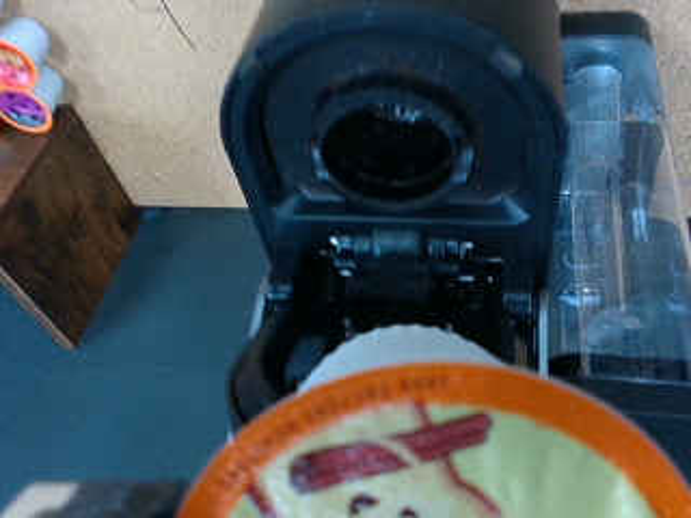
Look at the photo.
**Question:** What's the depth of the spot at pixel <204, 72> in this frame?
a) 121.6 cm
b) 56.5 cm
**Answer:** b

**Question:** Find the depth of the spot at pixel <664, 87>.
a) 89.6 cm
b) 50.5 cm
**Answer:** b

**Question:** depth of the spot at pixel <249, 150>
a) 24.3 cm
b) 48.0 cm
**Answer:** a

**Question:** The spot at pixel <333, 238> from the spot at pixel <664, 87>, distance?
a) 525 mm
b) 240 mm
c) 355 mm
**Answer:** c

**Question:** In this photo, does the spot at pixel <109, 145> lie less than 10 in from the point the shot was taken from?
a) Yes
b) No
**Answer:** b

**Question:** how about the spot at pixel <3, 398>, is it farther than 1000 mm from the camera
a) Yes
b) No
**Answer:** b

